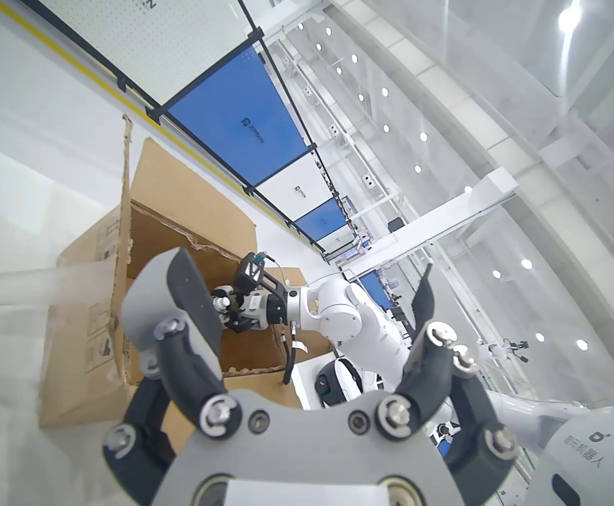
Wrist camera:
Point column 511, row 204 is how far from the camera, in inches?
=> 243.7 in.
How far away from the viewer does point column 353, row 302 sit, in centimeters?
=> 40.6 cm.
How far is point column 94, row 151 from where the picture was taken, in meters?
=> 1.289 m.
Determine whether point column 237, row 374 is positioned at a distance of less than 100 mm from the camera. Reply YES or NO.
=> NO.
